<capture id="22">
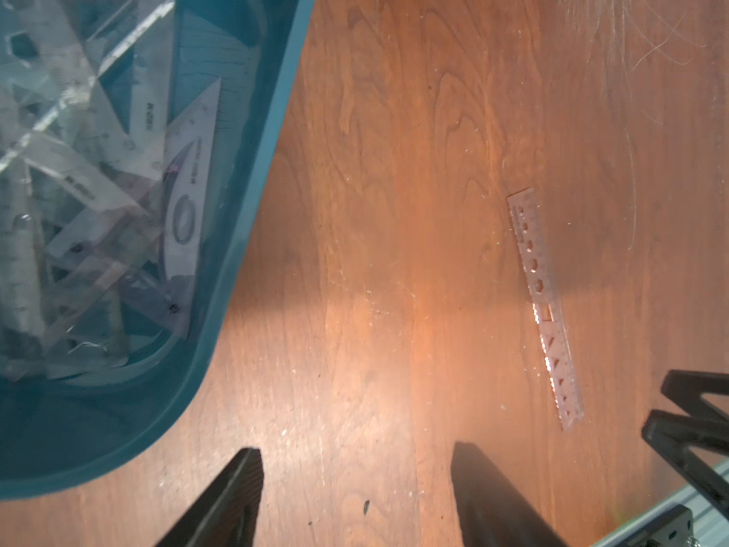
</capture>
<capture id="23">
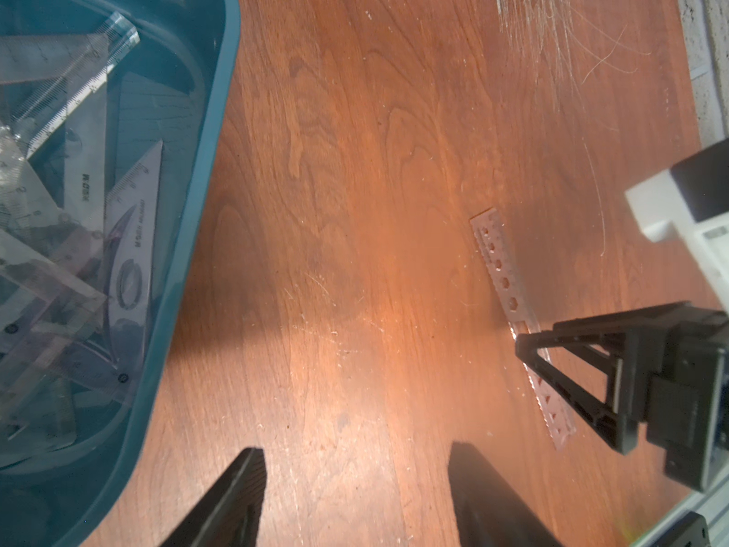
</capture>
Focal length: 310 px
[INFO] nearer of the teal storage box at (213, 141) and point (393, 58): The teal storage box at (213, 141).
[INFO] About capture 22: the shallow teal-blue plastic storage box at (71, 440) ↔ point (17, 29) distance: 17.0 centimeters.
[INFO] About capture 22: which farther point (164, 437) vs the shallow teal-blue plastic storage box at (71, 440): Point (164, 437).
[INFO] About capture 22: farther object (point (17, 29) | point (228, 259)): Point (17, 29).
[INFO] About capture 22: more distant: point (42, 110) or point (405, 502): Point (405, 502).
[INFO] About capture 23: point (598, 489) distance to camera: 28.7 centimeters.
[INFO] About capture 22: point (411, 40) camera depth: 21.9 centimeters.
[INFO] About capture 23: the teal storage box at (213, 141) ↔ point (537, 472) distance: 32.5 centimeters.
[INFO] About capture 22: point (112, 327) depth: 15.1 centimeters.
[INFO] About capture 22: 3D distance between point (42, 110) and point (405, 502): 29.9 centimeters.
